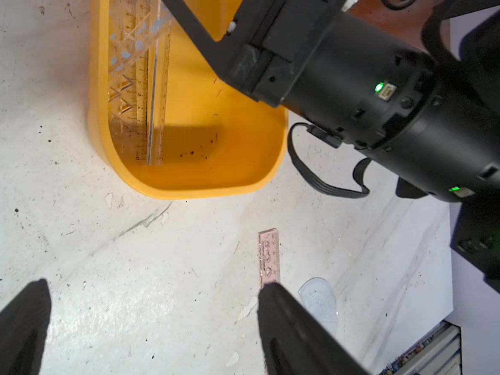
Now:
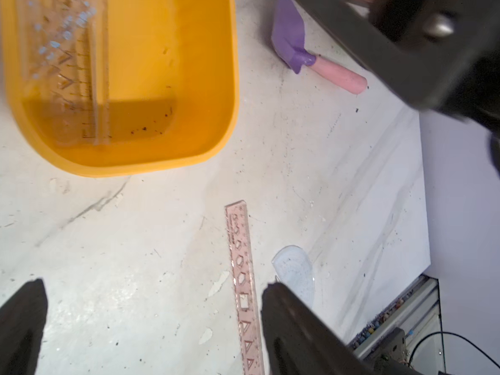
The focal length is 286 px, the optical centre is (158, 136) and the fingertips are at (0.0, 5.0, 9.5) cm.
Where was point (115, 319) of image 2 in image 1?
[153, 332]
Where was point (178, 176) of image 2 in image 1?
[217, 200]
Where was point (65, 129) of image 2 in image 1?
[122, 149]
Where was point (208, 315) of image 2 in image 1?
[236, 339]
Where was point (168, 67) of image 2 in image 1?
[217, 96]
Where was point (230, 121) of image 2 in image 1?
[277, 155]
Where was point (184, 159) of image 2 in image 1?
[227, 189]
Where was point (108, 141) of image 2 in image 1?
[159, 162]
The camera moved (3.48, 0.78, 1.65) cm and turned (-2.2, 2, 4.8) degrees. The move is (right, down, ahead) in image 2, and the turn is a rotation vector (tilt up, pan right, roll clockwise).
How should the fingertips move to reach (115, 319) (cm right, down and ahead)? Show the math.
Same point in image 1: (153, 332)
Lens distortion: small
Corrected for the turn = (153, 332) rotated by (2.2, -2, -4.8) degrees = (159, 316)
Disparity in x = 159 - 115 = 44 px
Pixels from centre = 159 - 158 = 1 px
Depth = (focal length * move right - pixels from centre * move ahead) / disparity = (286 * 3.48 - 1 * 1.65) / 44 = (995.28 - 1.65) / 44 = 993.63 / 44 = 22.6 cm
Right of the camera: about -3.4 cm
Down from the camera: about 13.5 cm
From the fingertips = (right, down, depth) - fingertips = (-3.4, 13.5, 22.6) - (0.0, 5.0, 9.5) = (-3.4, 8.5, 13.1) cm
If I closed now, would that point be between the fingertips? no
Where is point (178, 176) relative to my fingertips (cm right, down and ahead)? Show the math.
Same point in image 1: (217, 200)
Lens distortion: small
Corrected for the turn = (217, 200) rotated by (2.2, -2, -4.8) degrees = (211, 184)
Disparity in x = 211 - 178 = 33 px
Pixels from centre = 211 - 158 = 53 px
Depth = (focal length * move right - pixels from centre * move ahead) / disparity = (286 * 3.48 - 53 * 1.65) / 33 = (995.28 - 87.45) / 33 = 907.83 / 33 = 27.5 cm
Right of the camera: about 1.9 cm
Down from the camera: about 3.5 cm
From the fingertips = (right, down, depth) - fingertips = (1.9, 3.5, 27.5) - (0.0, 5.0, 9.5) = (1.9, -1.5, 18.0) cm
If I closed now, would that point be between the fingertips? no
